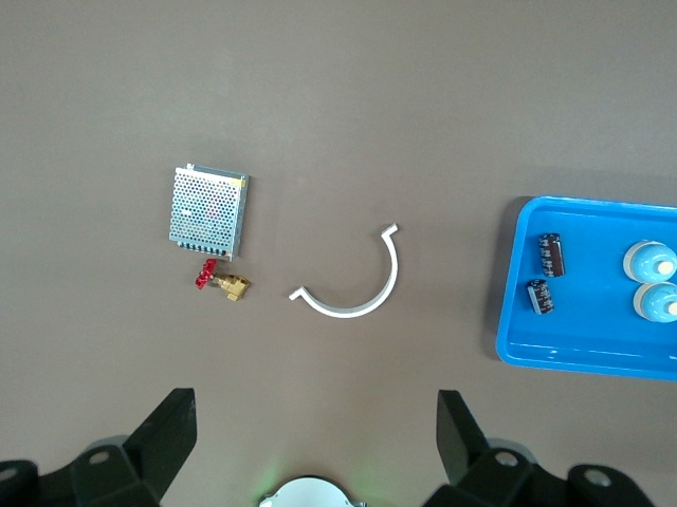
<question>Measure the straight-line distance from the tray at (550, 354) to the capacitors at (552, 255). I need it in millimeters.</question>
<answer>roughly 164 millimeters</answer>
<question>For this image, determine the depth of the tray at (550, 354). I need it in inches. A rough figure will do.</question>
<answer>roughly 25 inches</answer>
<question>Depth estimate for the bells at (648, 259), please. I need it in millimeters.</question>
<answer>roughly 584 millimeters</answer>
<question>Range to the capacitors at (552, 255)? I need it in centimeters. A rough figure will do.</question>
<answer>roughly 60 centimeters</answer>
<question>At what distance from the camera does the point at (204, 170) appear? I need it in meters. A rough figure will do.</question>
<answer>roughly 0.61 meters</answer>
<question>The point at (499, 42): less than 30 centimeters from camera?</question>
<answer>no</answer>
